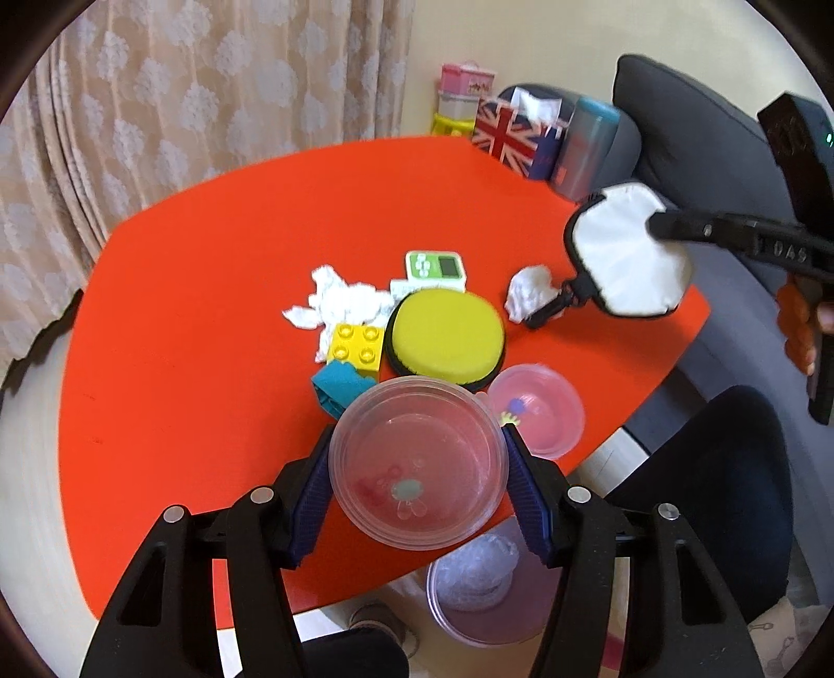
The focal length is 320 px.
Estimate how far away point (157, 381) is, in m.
0.18
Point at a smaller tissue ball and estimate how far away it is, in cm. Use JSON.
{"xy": [527, 292], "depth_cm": 23.1}
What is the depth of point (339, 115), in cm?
93.4
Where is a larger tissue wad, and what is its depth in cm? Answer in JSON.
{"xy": [342, 305], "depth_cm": 21.1}
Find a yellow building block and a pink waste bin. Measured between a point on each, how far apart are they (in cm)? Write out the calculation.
Yellow building block: pixel (357, 350), depth: about 18.8 cm
Pink waste bin: pixel (471, 595), depth: about 44.7 cm
Difference in the image plane: about 45.1 cm
Depth difference = 44.7 - 18.8 = 25.9 cm
Straight-line distance = sqrt(difference in the image plane^2 + depth difference^2) = sqrt(45.1^2 + 25.9^2) = 52.0 cm
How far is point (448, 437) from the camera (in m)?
0.11
